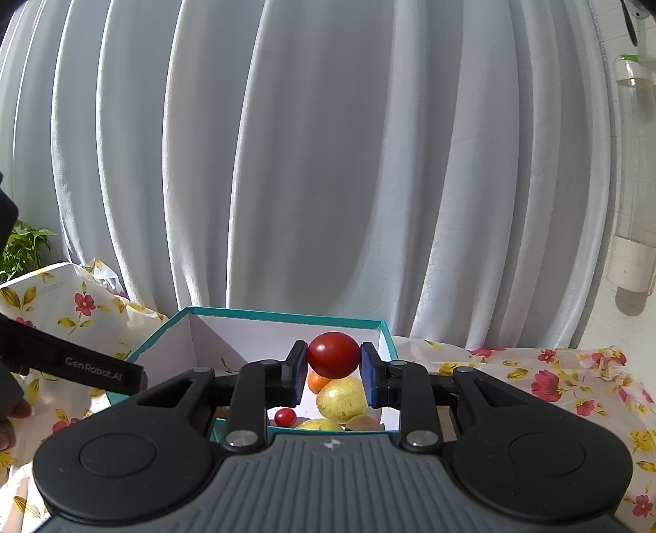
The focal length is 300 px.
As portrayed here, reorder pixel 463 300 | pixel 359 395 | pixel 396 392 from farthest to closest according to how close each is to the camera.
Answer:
1. pixel 463 300
2. pixel 359 395
3. pixel 396 392

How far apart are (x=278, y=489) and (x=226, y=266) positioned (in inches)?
19.89

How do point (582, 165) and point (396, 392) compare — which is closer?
point (396, 392)

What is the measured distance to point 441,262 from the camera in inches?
19.45

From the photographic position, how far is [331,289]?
21.06 inches

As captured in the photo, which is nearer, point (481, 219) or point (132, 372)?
point (132, 372)

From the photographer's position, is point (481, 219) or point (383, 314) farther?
point (383, 314)

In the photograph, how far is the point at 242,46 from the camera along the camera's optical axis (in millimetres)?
379

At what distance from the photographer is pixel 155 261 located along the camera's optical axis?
0.542 m

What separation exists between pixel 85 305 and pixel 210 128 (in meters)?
0.365

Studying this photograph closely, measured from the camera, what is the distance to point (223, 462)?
50mm

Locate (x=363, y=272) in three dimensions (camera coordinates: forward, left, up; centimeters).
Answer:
(52.2, -5.5, 0.7)

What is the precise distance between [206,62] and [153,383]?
480 mm

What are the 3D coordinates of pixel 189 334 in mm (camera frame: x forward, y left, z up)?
(417, 211, -86)

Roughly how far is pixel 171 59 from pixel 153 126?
143mm

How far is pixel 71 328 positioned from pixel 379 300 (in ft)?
1.776

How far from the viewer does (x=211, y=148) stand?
1.440ft

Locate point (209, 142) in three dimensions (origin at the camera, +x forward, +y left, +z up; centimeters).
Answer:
(43.4, 19.7, 21.7)

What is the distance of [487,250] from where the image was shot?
47.1 cm

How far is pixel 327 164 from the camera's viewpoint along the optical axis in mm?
458

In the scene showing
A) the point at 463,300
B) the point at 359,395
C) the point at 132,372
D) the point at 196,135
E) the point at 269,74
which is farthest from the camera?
the point at 463,300

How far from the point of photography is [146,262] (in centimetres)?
53.4

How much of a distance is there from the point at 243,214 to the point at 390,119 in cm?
27.4
